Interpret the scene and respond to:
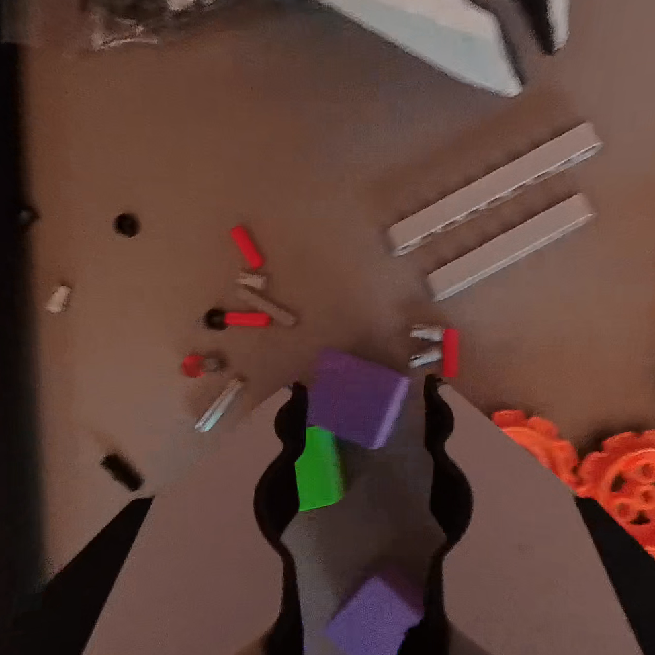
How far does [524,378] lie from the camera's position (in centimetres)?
17.6

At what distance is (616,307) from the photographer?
0.174m

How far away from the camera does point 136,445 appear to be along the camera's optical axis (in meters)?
0.203

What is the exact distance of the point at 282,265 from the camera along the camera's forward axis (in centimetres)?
20.2

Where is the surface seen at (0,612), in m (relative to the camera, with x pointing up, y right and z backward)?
(-0.104, -0.118, -0.187)

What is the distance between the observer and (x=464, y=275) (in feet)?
0.591

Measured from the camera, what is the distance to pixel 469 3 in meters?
0.140

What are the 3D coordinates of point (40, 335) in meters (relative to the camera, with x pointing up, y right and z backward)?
(-0.006, -0.108, -0.218)

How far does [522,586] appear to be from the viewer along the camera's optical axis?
6.9 centimetres

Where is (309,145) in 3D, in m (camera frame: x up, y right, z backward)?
(0.059, -0.005, -0.207)

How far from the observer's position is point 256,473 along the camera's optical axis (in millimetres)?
96

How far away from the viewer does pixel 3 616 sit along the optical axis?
187 mm
